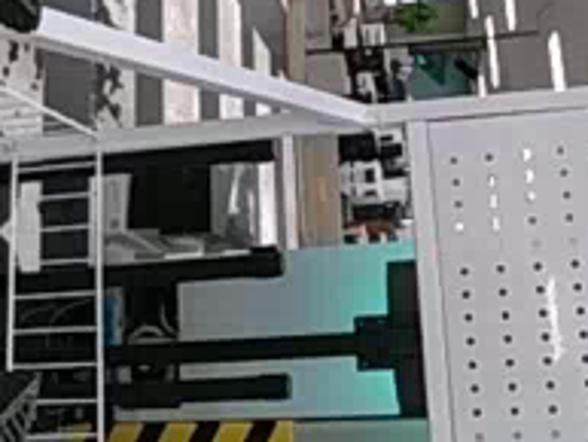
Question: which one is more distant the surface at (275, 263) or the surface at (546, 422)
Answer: the surface at (275, 263)

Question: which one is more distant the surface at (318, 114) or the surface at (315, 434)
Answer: the surface at (315, 434)

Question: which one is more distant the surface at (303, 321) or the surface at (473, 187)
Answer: the surface at (303, 321)

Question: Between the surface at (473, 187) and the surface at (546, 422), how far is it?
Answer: 16.5 cm

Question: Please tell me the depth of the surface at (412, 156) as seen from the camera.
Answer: 47.8 cm

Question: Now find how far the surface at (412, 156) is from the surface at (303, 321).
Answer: 167.8 cm

